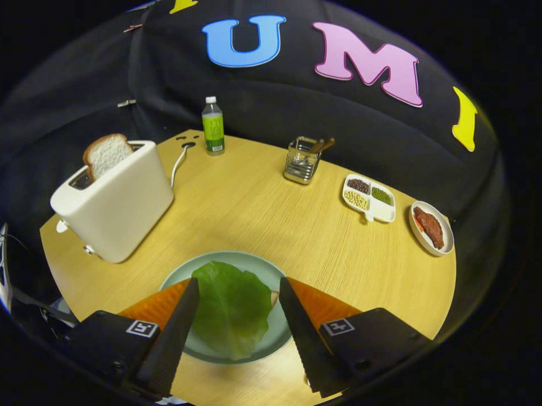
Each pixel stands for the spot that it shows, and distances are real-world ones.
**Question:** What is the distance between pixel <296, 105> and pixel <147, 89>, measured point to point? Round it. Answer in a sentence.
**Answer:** The Euclidean distance from pixel <296, 105> to pixel <147, 89> measures 77 centimeters.

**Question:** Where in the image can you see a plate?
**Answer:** <237, 260>

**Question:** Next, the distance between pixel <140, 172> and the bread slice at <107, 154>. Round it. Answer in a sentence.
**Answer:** Pixel <140, 172> and the bread slice at <107, 154> sit about 8 centimeters from each other.

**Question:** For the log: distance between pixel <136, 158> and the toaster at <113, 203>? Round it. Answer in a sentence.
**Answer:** Taking depth into account, pixel <136, 158> and the toaster at <113, 203> are 9 centimeters apart.

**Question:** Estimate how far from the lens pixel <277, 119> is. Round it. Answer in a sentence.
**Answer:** The range from the camera to pixel <277, 119> is 59 centimeters.

